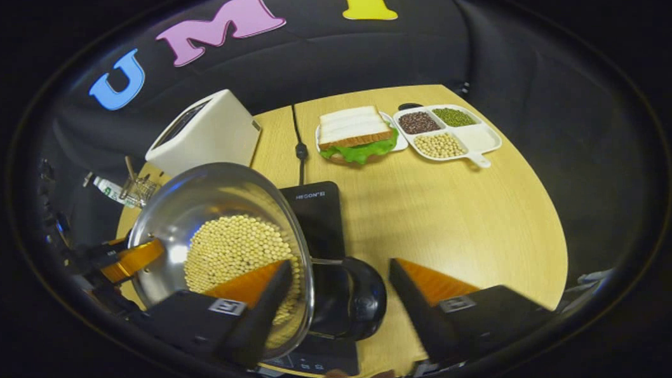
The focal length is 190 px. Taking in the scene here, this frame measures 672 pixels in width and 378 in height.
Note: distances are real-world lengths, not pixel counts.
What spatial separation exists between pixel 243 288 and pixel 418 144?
266 millimetres

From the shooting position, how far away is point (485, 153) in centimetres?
22.3

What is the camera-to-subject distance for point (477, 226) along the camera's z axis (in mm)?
171

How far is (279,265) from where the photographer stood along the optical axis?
13.1cm

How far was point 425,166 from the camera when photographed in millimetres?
231

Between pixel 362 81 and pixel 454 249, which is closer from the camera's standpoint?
pixel 454 249

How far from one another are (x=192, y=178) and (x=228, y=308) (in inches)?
7.07

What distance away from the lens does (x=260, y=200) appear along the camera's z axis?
18.6 cm

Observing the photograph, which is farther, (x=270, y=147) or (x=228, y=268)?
(x=270, y=147)

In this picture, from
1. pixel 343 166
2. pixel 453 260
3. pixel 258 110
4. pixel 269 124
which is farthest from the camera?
pixel 258 110

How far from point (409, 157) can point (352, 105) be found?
18.9 centimetres

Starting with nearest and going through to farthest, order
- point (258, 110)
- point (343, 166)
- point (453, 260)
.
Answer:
point (453, 260) → point (343, 166) → point (258, 110)

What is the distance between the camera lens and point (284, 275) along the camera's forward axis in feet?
0.397

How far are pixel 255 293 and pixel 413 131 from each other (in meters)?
0.292

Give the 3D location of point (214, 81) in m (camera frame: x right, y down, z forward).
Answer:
(-0.356, -0.369, 0.368)

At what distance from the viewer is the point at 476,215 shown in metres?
0.178

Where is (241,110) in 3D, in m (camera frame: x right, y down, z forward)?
(-0.168, -0.162, 0.281)

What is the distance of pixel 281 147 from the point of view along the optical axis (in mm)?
318

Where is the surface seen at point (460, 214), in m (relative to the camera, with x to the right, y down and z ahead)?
(0.143, 0.031, 0.185)

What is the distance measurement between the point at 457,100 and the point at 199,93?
0.711 m

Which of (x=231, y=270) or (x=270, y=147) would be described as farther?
(x=270, y=147)

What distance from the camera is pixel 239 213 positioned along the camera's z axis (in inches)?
7.99

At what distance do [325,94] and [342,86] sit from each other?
58mm
